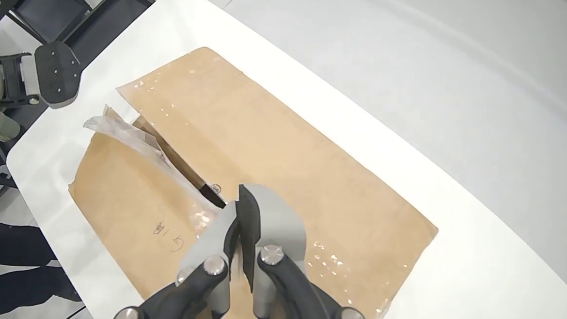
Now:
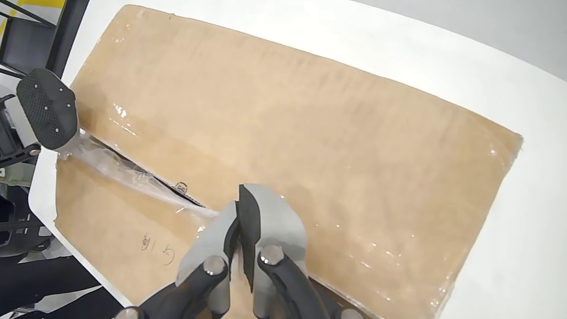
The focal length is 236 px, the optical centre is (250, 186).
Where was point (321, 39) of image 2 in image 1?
[327, 119]
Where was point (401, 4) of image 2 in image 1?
[386, 106]
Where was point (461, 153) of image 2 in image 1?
[403, 228]
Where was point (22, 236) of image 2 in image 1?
out of view
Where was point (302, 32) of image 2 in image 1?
[314, 108]
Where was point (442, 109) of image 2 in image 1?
[398, 198]
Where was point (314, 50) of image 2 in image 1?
[320, 124]
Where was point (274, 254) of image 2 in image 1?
moved
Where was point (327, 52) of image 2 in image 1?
[329, 130]
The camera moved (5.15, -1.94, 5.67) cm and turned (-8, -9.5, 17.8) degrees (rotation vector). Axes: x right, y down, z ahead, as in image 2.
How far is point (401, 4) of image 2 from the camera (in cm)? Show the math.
Same point in image 1: (386, 106)
Lens distortion: too large to triangulate
Depth ~ 73.9 cm
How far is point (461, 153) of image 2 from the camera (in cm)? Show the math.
Same point in image 1: (403, 228)
Lens distortion: too large to triangulate
Depth ~ 11.8 cm
